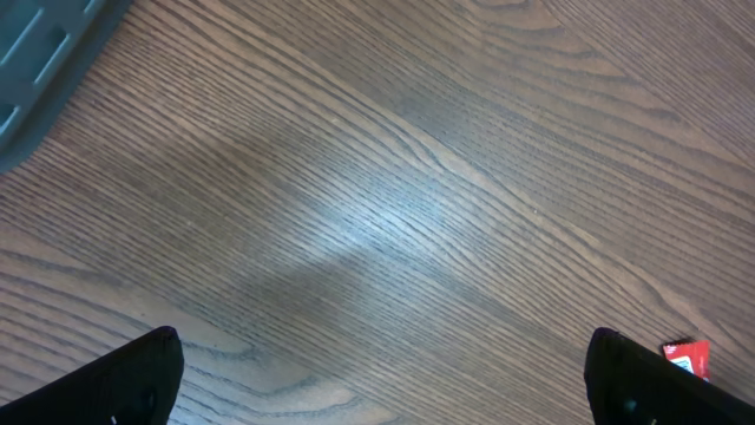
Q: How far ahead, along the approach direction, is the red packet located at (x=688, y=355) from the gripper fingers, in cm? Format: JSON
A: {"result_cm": 13.7}
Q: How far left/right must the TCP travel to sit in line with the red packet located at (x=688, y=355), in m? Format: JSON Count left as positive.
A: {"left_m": -0.231}
